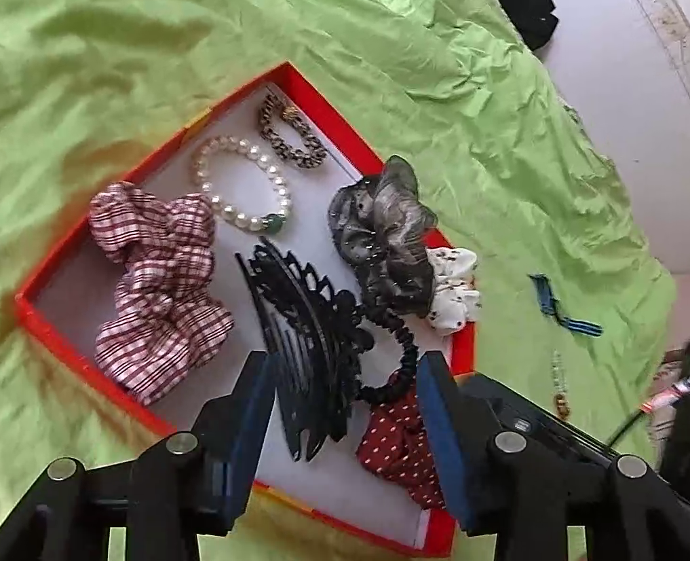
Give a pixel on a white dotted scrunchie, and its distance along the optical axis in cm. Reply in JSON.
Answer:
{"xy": [455, 285], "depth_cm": 34.0}

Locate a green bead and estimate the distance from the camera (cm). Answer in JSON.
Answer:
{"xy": [273, 224], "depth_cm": 24.3}

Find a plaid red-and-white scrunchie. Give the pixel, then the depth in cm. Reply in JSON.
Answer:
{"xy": [162, 285], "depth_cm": 15.4}

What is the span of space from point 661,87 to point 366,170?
0.88m

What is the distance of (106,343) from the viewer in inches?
5.25

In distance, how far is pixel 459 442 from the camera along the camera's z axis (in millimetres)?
81

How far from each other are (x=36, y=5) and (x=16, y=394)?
0.21 meters

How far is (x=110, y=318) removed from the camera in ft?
0.52

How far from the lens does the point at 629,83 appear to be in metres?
0.72

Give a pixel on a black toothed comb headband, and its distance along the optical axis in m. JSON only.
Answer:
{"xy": [313, 343], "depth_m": 0.198}

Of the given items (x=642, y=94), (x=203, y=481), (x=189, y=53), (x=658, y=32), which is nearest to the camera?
(x=203, y=481)

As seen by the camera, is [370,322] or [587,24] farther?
[587,24]

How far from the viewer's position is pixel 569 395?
0.55 m

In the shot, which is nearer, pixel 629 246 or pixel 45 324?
pixel 45 324

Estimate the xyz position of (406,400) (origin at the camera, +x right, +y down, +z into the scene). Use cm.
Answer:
(3.6, 7.1, 24.0)

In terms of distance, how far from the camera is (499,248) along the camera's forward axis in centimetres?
52.9

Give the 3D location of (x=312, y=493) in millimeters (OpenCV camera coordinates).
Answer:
(-17, 111, 198)

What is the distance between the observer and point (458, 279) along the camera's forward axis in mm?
346

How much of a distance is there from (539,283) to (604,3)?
65.7 centimetres

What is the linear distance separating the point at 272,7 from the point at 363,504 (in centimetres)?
44.2

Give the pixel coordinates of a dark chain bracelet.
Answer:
[291,134]

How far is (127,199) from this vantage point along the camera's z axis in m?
0.14

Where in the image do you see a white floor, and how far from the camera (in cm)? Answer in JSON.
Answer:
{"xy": [68, 308], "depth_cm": 14.4}
